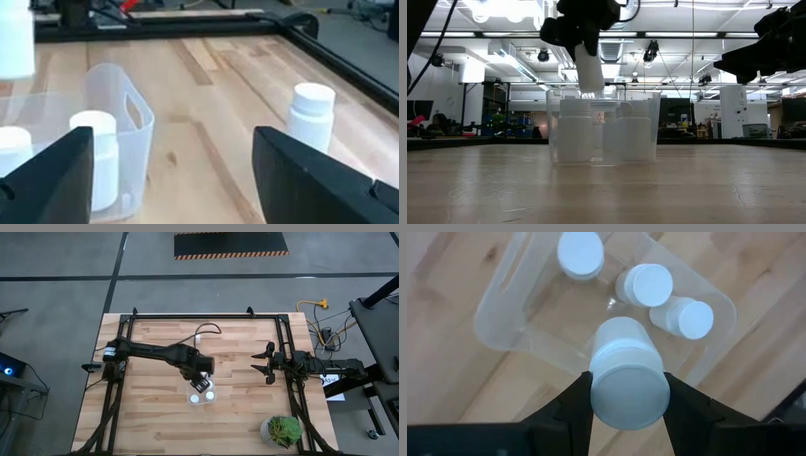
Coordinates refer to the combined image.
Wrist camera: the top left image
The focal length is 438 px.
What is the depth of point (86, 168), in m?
0.09
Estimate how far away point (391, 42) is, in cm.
345.8
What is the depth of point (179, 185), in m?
0.39
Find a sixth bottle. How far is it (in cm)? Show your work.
Pixel: (310, 117)
Edges: (288, 111), (334, 121)
Apparent span = sqrt((334 - 288)^2 + (121 - 111)^2) = 47 px
Actual span: about 4.1 cm
Depth = focal length * actual span / apparent span = 438 * 4.1 / 47 = 38.2 cm
